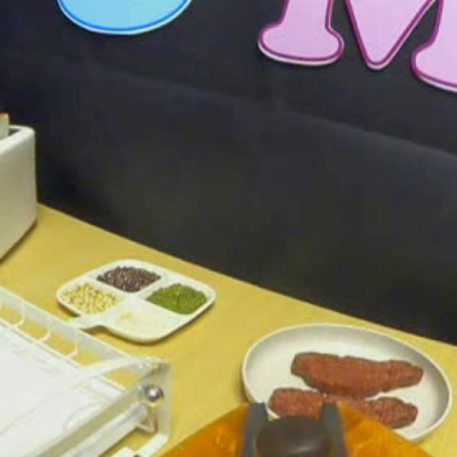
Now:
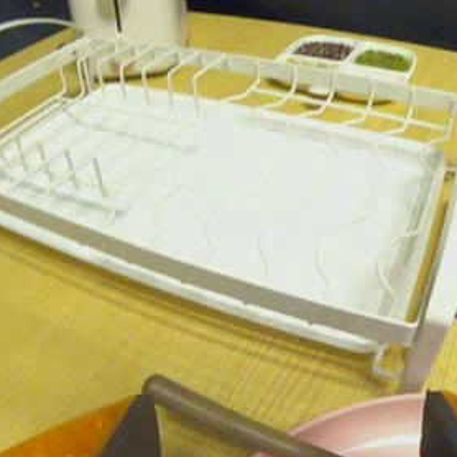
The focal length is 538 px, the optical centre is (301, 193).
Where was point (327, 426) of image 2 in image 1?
out of view
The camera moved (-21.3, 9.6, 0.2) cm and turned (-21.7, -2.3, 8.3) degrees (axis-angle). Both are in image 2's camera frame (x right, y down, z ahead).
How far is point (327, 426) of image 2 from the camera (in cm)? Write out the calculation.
In image 1: out of view, so can't triangulate
Estimated depth ≈ 21.6 cm
